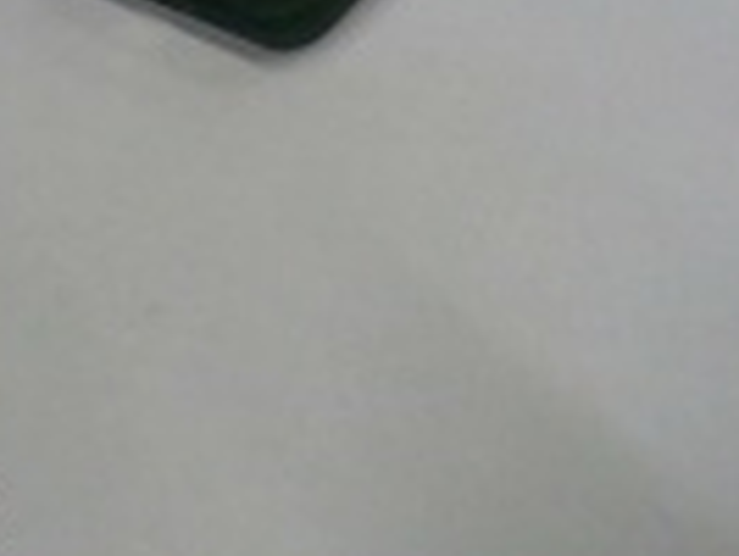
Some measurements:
Prompt: Would you say the point at 136,13 lies more than 600 mm from where the camera is? Answer in JSON.
Response: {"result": false}

Prompt: In terms of depth, which comes first from the camera: the point at 297,175 or the point at 347,519? Answer in JSON.
Response: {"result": "point at 347,519"}

Prompt: Report the depth value at the point at 163,108. (in mm) Answer in JSON.
Response: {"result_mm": 250}

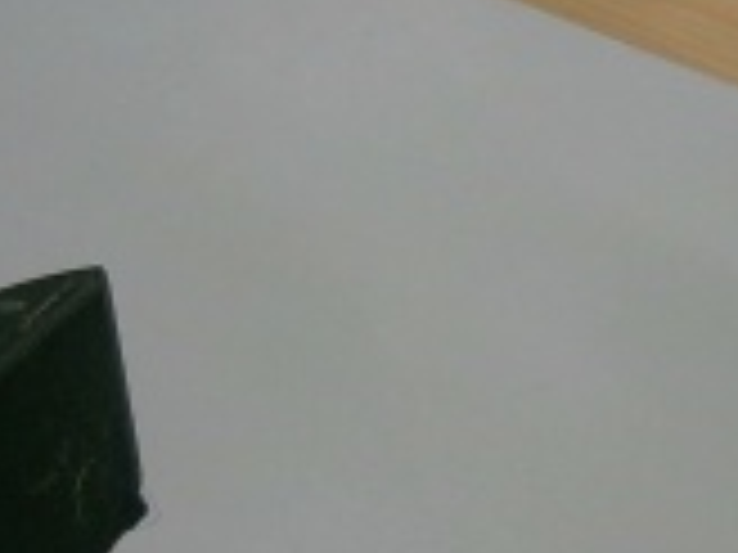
Prompt: Would you say the point at 267,478 lies more than 200 mm from where the camera is? Answer in JSON.
Response: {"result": true}

Prompt: In terms of depth, which comes first from the camera: the point at 209,137 or the point at 200,487? Answer in JSON.
Response: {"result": "point at 200,487"}

Prompt: Report the depth value at the point at 605,348. (in mm) Answer in JSON.
Response: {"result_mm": 287}

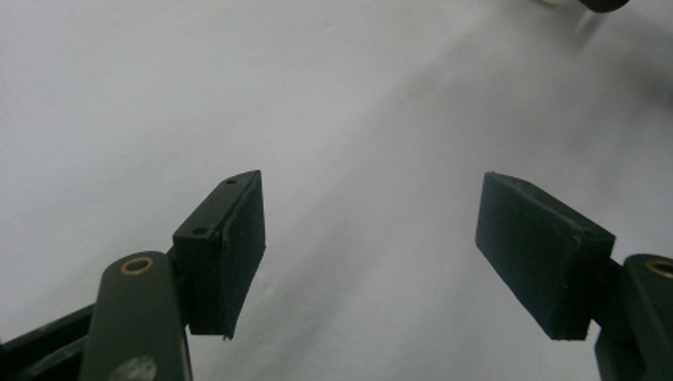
Prompt: Would you say the point at 394,218 lies more than 400 mm from where the camera is? Answer in JSON.
Response: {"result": false}

Prompt: In terms of depth, which comes first from the camera: the point at 380,162 or the point at 616,275? Answer in JSON.
Response: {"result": "point at 616,275"}

Prompt: Report the depth value at the point at 434,172. (in mm) Answer in JSON.
Response: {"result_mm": 191}

